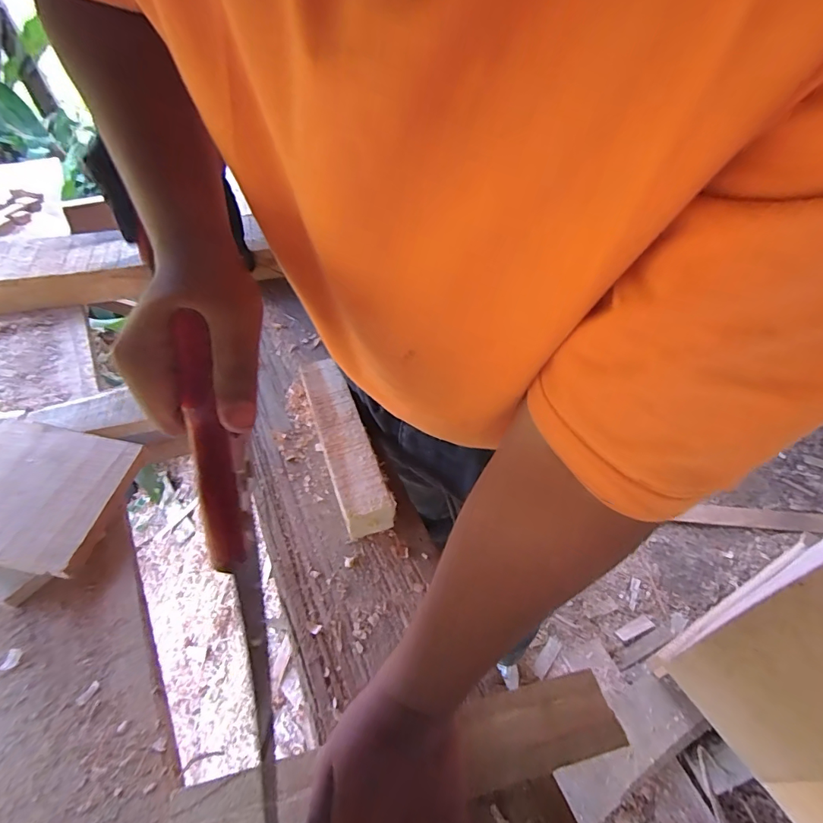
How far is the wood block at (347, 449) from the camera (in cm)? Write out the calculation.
Endpoints: (322, 359), (377, 534)
Real size ≈ 21.0 cm
Apparent size = √((377 − 322)² + (534 − 359)²) = 183 px
Focal length ≈ 450 px
Distance = focal length × real size ÷ apparent size = 450 × 21.0 ÷ 183 = 51.6 cm
